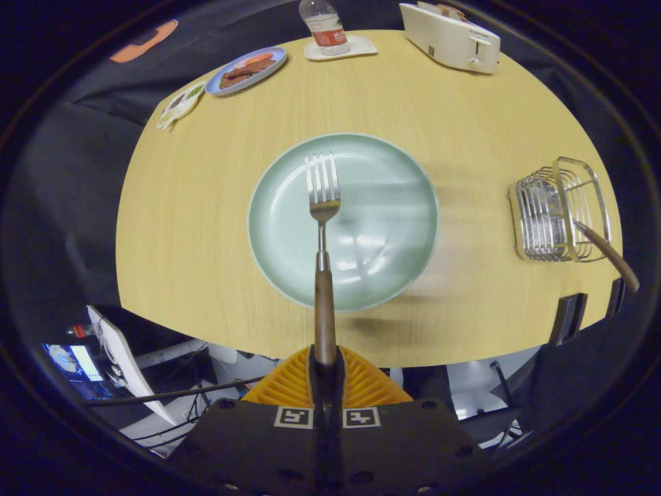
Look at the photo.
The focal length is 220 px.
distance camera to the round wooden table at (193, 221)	297 millimetres.
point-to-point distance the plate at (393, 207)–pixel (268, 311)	202 millimetres.
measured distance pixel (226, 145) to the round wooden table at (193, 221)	151 millimetres.
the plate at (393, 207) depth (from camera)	225 millimetres.
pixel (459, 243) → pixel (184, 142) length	509 millimetres.
